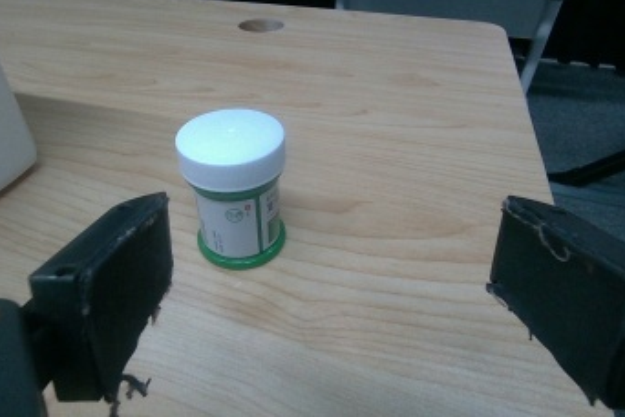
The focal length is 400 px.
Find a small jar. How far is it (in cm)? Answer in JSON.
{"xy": [231, 138], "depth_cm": 14.4}
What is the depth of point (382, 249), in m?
0.175
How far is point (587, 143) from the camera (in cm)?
132.2
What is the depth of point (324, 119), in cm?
26.4
